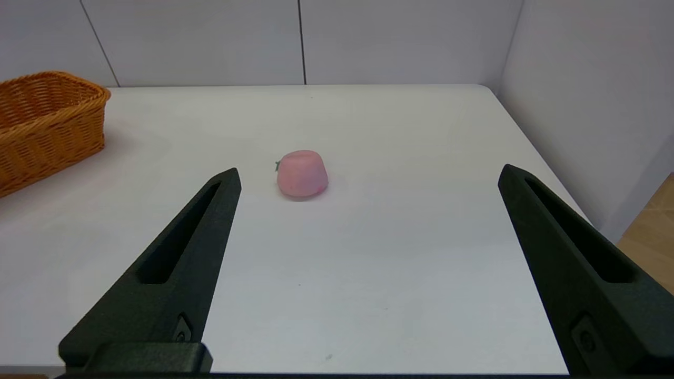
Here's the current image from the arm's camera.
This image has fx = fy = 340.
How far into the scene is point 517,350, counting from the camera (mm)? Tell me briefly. In this image, the depth of point 517,350 is roughly 286mm.
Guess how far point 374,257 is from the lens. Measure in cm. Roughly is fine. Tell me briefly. The camera sees point 374,257 at a depth of 37cm.
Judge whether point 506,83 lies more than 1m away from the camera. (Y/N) N
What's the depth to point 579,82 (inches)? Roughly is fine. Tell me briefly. Relative to the camera, point 579,82 sits at a depth of 18in.
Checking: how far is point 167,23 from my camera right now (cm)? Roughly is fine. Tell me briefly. From the viewpoint of this photo, point 167,23 is 63cm away.
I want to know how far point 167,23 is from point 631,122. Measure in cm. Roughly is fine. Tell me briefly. The real-world distance between point 167,23 and point 631,122 is approximately 74cm.
